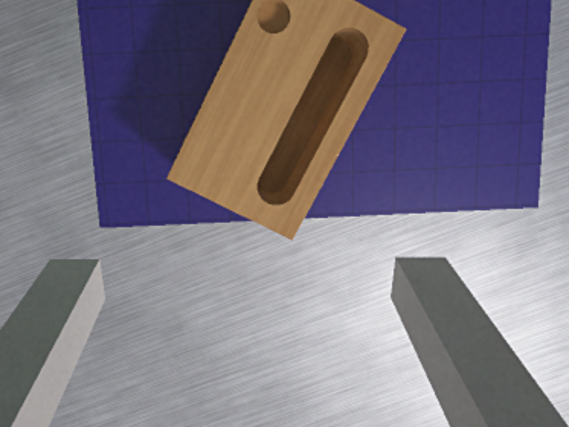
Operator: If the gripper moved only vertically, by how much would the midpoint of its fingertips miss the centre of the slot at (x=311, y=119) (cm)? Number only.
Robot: 6.3
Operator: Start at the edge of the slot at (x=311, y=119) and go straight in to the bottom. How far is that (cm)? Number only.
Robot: 6.1
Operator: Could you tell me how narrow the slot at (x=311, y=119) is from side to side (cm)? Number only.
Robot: 3.1
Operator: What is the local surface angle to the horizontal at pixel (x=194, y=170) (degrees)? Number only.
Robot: 0
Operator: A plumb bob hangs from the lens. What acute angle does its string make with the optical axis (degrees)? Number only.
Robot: 13
